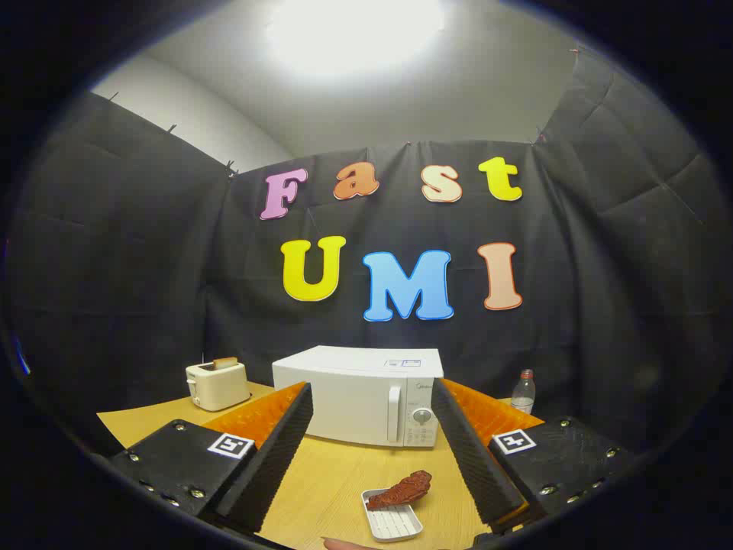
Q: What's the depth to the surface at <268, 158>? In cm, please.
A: 224.9
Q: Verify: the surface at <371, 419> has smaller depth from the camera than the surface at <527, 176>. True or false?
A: true
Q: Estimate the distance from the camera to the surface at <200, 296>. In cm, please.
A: 105.2
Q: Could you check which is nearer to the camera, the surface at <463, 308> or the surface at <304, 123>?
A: surface at <463, 308>
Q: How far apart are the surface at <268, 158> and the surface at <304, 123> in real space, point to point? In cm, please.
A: 57.8
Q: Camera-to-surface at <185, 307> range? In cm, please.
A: 96.9
